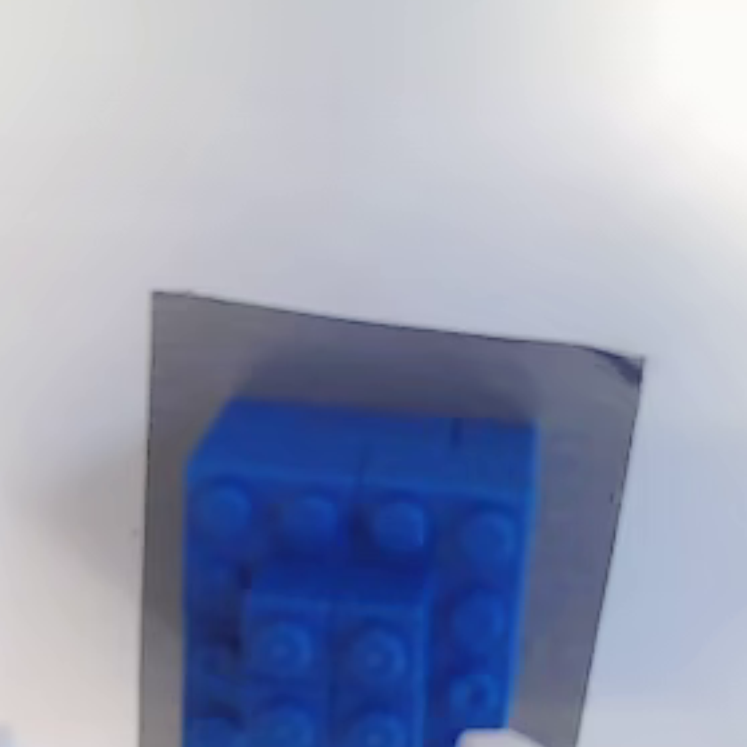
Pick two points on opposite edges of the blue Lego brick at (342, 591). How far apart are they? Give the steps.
True size ≈ 3.2 cm
Edges: (185, 577), (521, 609)
Apparent size = √((521 - 185)² + (609 - 577)²) = 338 px
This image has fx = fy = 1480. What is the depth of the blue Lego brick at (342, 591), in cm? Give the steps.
Depth = focal length · true size / apparent size = 1480 · 3.2 / 338 = 14.0 cm
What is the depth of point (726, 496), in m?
0.150
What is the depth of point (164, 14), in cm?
14.0
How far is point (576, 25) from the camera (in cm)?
13.5
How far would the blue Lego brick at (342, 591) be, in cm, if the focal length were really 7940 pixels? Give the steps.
Depth = focal length · true size / apparent size = 7940 · 3.2 / 338 = 75.2 cm
